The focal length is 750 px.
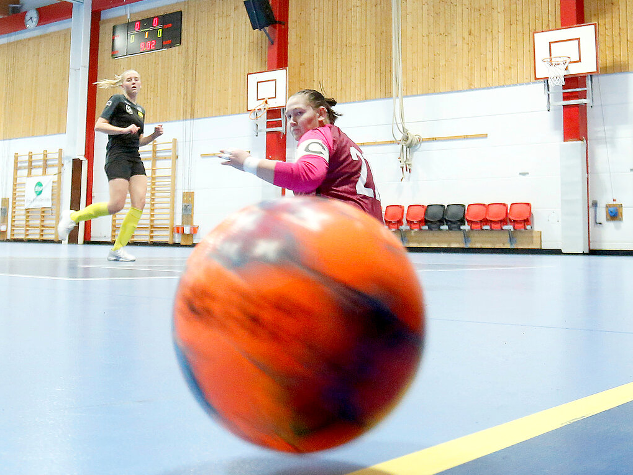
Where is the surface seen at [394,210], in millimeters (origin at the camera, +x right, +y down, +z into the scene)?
(1444, -514, 14356)

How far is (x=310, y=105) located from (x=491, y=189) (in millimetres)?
10731

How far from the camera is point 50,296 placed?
12.3 feet

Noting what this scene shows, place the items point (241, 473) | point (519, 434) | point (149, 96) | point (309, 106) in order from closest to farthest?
point (241, 473) → point (519, 434) → point (309, 106) → point (149, 96)

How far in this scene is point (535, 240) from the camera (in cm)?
1333

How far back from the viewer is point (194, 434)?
1335 mm

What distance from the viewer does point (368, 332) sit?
3.67 ft

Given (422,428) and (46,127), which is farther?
(46,127)

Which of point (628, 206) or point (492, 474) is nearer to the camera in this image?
point (492, 474)

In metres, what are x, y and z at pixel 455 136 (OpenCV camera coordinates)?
(2.48, -1.84, 13.94)

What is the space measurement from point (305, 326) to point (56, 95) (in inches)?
776

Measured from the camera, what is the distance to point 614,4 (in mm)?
12692

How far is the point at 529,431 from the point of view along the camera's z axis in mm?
1421

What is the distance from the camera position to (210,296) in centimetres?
114

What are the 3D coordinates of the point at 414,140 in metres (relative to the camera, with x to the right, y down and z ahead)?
(1.79, -1.82, 14.24)

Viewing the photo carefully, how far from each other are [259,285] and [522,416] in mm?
709

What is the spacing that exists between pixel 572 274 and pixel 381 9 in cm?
894

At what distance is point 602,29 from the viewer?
12.9 metres

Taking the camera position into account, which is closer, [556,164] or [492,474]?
[492,474]

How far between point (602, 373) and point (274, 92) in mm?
13723

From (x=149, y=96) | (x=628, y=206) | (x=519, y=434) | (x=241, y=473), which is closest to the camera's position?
(x=241, y=473)

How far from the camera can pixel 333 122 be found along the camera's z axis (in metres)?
3.69

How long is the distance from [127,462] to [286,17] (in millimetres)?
15152
